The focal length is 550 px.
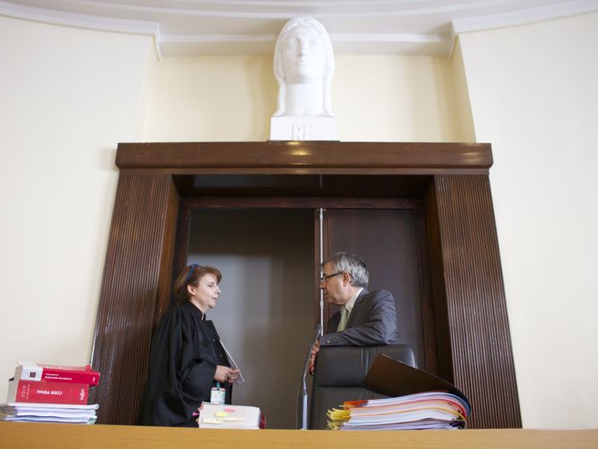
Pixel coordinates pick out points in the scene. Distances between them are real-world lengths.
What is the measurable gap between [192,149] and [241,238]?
6.63 ft

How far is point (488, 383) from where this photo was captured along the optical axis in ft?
9.57

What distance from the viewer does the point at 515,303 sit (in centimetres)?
308

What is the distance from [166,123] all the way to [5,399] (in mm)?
1979

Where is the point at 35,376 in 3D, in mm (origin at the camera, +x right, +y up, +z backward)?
(-716, -412, -1518)

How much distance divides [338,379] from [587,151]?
2321 millimetres

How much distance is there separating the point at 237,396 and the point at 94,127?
2599mm

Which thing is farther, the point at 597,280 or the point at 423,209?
the point at 423,209

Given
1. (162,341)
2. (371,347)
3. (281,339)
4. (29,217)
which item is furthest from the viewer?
(281,339)

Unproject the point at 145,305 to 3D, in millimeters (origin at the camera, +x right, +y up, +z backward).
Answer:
(-864, -454, -3137)

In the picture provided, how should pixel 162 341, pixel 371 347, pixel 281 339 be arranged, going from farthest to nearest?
pixel 281 339, pixel 162 341, pixel 371 347

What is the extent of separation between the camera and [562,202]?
329 cm

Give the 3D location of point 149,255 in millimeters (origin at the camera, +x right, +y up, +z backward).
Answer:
(-875, -178, -3253)

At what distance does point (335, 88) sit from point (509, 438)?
3250 mm

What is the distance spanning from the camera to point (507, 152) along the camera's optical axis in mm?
3449

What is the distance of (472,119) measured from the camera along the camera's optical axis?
3.57m

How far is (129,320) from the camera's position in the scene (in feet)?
10.2

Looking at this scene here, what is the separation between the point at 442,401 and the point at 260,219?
421cm

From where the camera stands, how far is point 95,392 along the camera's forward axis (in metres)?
2.94

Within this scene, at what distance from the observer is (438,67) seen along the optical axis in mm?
4048

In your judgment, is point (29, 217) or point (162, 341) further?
point (29, 217)

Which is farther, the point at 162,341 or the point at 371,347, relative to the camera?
the point at 162,341

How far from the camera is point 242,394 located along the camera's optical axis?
4854 millimetres
